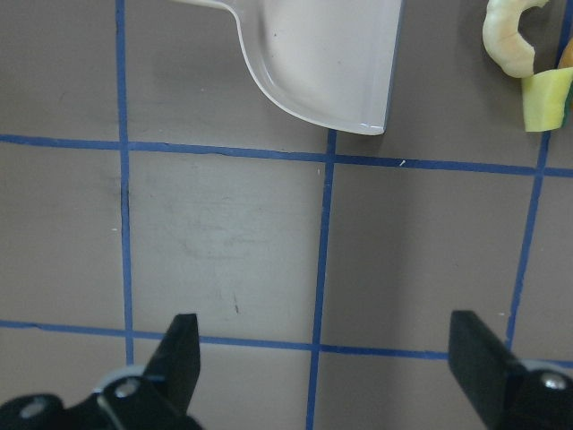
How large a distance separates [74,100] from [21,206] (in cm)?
14.6

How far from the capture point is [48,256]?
1.683 ft

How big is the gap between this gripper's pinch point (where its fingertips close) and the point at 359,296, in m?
0.366

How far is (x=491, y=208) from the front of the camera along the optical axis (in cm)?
48.6

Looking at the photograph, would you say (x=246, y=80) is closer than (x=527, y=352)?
Yes

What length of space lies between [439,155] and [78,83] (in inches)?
16.31

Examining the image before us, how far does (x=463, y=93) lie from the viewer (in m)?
0.461

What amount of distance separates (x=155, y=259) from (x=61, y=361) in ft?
0.640

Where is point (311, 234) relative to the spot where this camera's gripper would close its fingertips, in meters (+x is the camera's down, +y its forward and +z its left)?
(-0.014, 0.339, -0.009)

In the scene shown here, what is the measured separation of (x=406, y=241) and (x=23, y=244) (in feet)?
1.521

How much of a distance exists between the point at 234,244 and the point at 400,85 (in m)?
0.263

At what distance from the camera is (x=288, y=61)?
1.493 feet

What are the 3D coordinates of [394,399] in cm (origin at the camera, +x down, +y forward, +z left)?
(24.1, 54.2, -13.0)

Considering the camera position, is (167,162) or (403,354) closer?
(167,162)

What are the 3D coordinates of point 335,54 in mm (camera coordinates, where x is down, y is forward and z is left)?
(-172, 452, -45)

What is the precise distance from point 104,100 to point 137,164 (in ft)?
0.258

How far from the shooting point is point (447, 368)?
20.91 inches

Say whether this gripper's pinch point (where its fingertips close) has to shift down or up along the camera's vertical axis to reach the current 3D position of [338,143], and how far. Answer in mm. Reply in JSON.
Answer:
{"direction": "up", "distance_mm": 118}

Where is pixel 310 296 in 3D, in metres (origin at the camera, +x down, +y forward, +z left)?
(0.102, 0.515, -0.020)

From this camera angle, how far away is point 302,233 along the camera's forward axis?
0.498 metres

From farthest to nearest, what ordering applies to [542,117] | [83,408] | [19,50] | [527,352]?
[527,352] > [19,50] > [542,117] > [83,408]

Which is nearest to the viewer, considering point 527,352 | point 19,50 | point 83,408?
point 83,408

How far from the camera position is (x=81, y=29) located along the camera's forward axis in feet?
1.496

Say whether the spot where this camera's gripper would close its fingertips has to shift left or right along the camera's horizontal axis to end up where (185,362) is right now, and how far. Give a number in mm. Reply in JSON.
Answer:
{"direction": "left", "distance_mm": 44}

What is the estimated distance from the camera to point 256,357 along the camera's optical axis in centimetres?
53.5

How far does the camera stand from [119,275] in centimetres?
51.6

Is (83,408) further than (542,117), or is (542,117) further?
(542,117)
